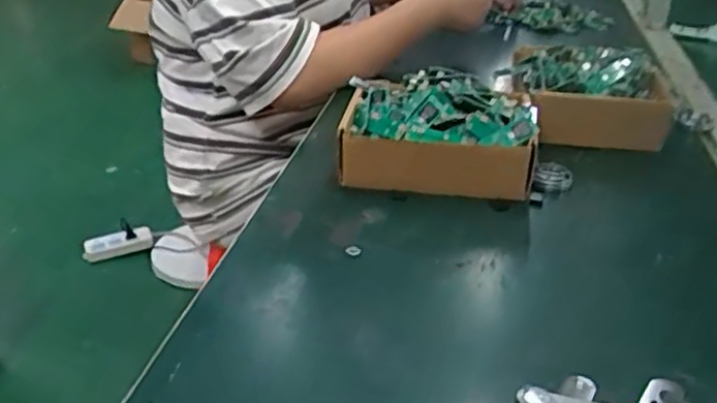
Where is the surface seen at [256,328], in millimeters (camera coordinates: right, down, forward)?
(-67, 84, 469)

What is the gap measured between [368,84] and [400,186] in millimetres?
128

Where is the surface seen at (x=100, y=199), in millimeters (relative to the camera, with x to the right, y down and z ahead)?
(-721, -4, 1979)

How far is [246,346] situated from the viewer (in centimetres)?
44.8

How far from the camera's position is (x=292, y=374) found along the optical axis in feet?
1.393

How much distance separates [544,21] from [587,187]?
485 mm

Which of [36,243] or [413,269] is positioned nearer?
[413,269]

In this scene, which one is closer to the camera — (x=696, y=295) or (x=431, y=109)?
(x=696, y=295)

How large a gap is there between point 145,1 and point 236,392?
2.475m

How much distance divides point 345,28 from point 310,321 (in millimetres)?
480

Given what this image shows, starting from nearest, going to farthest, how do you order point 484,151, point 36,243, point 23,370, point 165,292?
point 484,151
point 23,370
point 165,292
point 36,243

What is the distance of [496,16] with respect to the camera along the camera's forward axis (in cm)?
111.4

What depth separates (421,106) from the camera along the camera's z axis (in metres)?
0.602

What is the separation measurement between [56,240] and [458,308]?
1.541m

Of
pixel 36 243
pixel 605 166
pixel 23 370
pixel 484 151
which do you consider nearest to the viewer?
pixel 484 151

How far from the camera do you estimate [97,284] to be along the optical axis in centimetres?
165.9

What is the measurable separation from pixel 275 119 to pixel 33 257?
107.6 cm

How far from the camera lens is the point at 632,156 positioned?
676 millimetres

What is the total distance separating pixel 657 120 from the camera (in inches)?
26.18

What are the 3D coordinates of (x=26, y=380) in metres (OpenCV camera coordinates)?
(-0.658, 0.355, 1.403)

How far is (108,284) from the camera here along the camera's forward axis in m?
1.654

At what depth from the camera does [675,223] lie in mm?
574
